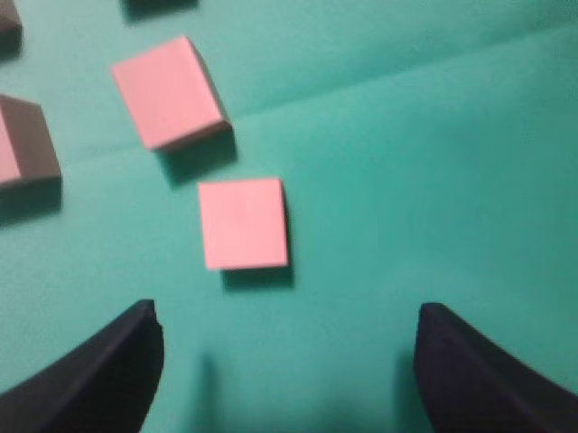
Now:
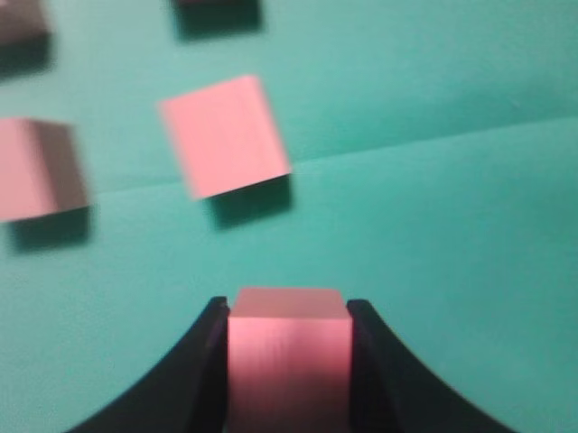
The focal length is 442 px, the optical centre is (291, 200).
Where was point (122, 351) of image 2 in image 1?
[103, 302]
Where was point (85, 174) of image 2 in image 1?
[55, 148]
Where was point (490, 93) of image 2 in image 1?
[395, 43]
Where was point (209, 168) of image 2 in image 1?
[154, 120]
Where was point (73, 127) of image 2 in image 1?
[43, 106]
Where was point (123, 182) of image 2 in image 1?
[88, 152]
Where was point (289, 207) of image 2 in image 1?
[235, 158]
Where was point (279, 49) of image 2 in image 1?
[210, 23]
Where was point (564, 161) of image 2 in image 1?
[466, 94]
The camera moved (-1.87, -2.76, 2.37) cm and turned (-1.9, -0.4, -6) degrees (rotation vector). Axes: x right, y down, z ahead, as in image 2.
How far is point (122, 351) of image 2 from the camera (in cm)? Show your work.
In image 1: (103, 302)
Lens distortion: small
Without the rotation = (103, 302) rotated by (1.9, 0.4, 6) degrees = (99, 267)
Disparity in y = 267 - 351 = -84 px
Pixels from centre = 267 - 200 = 67 px
Depth = (focal length × move down - pixels from centre × move ahead) / disparity = (442 × (-2.76) - 67 × 2.37) / (-84) = (-1219.92 - 158.79) / (-84) = -1378.71 / (-84) = 16.4 cm
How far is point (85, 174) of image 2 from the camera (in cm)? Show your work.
In image 1: (55, 148)
Lens distortion: small
Without the rotation = (55, 148) rotated by (1.9, 0.4, 6) degrees = (65, 109)
Disparity in y = 109 - 174 = -65 px
Pixels from centre = 109 - 200 = -91 px
Depth = (focal length × move down - pixels from centre × move ahead) / disparity = (442 × (-2.76) - (-91) × 2.37) / (-65) = (-1219.92 - (-215.67)) / (-65) = -1004.25 / (-65) = 15.4 cm
